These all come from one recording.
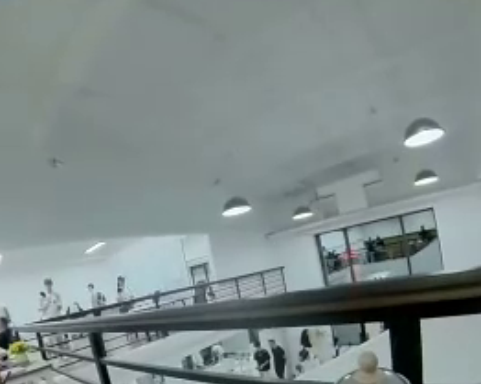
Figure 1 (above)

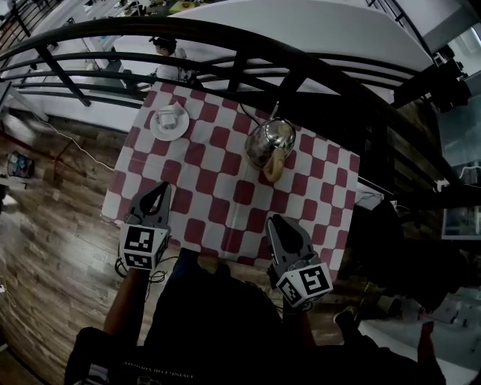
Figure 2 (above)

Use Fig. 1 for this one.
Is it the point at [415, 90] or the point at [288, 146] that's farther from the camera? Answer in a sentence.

Given the point at [415, 90] and the point at [288, 146], the farther one from the lens is the point at [288, 146].

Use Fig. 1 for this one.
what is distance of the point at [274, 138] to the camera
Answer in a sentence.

The estimated depth of the point at [274, 138] from the camera is 4.91 metres.

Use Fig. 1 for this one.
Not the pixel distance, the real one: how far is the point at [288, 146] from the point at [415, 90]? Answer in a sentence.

From the point at [288, 146] to the point at [415, 90] it is 2.20 metres.

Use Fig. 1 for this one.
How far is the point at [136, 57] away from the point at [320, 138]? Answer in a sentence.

As the crow flies, the point at [136, 57] to the point at [320, 138] is 3.24 metres.

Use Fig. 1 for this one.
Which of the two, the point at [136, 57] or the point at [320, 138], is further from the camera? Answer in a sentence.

Comparing the point at [136, 57] with the point at [320, 138], the object at greater depth is the point at [320, 138].

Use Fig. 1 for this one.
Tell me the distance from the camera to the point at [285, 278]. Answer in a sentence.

The estimated depth of the point at [285, 278] from the camera is 6.46 metres.

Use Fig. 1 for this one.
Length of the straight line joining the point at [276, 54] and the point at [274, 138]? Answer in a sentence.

The 3D distance between the point at [276, 54] and the point at [274, 138] comes to 1.69 metres.

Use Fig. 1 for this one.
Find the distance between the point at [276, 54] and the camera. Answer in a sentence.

The range from the camera to the point at [276, 54] is 3.40 metres.

